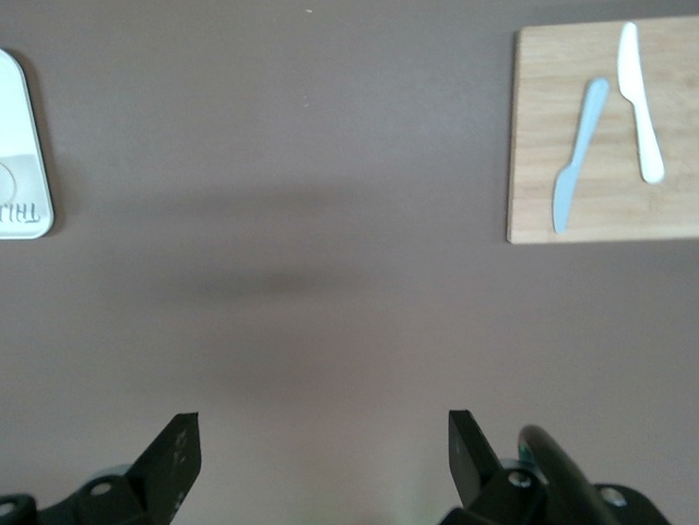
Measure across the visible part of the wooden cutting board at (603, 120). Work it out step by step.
True size ≈ 23.8 cm
Opposite edges: (603, 23), (603, 240)
Size in the image = 240 − 23 = 217 px
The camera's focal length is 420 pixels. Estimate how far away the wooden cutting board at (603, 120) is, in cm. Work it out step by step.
Distance = focal length × true size ÷ size in the image = 420 × 23.8 ÷ 217 = 46.1 cm
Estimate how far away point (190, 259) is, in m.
0.542
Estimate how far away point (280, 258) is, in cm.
53.8
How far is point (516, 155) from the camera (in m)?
0.487
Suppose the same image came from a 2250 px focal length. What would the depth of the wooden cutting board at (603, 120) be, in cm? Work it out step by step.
Distance = focal length × true size ÷ size in the image = 2250 × 23.8 ÷ 217 = 246.8 cm
